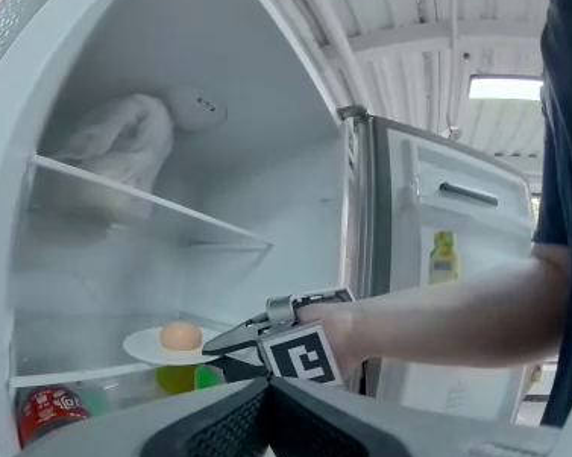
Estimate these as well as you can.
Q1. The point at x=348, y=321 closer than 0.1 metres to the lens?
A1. Nope

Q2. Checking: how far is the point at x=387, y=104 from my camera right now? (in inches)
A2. 82 inches, roughly.

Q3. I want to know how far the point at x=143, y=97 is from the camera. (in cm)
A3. Around 30 centimetres.

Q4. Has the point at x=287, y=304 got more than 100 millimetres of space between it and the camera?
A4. Yep

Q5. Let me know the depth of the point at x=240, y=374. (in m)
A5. Maybe 0.22 metres.

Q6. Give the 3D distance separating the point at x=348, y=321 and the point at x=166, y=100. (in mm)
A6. Approximately 428 millimetres.

